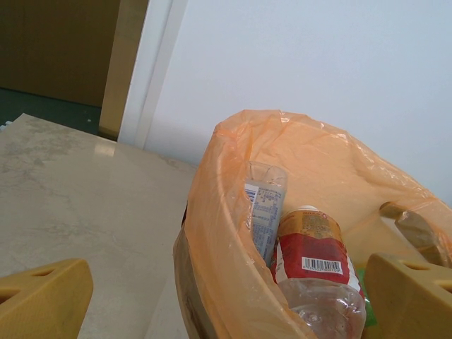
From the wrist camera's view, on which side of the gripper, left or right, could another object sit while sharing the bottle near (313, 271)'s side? right
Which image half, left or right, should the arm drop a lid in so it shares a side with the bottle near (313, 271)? right
